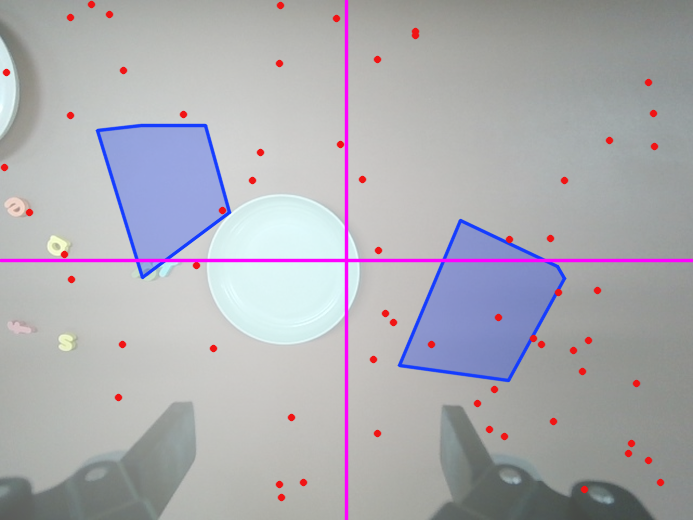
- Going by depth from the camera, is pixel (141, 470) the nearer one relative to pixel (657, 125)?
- yes
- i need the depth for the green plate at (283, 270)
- approximately 0.565 m
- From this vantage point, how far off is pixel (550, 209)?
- approximately 0.551 m
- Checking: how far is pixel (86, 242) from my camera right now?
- approximately 0.571 m
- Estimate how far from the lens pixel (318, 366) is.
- approximately 0.589 m
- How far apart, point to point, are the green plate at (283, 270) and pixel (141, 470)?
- approximately 0.455 m
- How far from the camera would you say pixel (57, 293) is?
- approximately 0.582 m
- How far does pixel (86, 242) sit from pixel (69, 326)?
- approximately 0.125 m
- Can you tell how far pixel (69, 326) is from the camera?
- approximately 0.589 m
